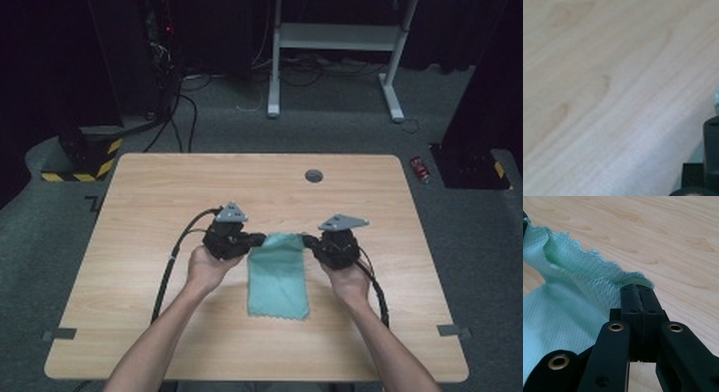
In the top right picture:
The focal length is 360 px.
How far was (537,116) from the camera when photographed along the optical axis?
220mm

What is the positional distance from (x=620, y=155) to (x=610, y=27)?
109 millimetres

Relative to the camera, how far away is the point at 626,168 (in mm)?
196

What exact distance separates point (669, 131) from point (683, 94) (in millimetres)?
31

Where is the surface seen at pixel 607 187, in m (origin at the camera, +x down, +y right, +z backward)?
(0.047, -0.007, -0.189)

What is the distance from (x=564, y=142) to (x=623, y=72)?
0.062 m

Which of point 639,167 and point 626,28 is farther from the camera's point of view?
point 626,28

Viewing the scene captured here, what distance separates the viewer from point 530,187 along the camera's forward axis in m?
0.192

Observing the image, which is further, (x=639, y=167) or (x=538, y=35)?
(x=538, y=35)

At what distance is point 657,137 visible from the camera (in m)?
0.207

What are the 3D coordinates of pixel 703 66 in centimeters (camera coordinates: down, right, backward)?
(-2.2, 5.7, -24.3)

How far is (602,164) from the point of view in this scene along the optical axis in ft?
0.650

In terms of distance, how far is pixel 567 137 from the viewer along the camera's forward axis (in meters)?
0.210

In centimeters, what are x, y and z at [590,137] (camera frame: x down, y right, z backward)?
(2.3, -1.6, -20.9)

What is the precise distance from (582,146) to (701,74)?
0.306 ft

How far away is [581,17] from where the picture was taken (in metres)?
0.277

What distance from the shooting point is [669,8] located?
0.933ft

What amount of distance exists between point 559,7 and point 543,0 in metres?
0.015

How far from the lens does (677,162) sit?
0.644 feet

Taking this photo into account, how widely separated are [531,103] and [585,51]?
0.053 meters
